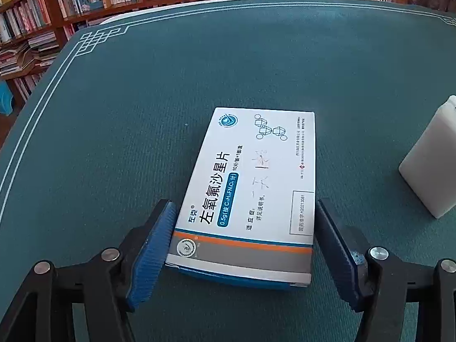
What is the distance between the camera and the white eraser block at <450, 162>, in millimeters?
103 millimeters or so.

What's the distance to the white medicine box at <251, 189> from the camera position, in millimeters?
It's 120 millimeters away.

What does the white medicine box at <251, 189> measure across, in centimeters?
It measures about 6.3 centimeters.

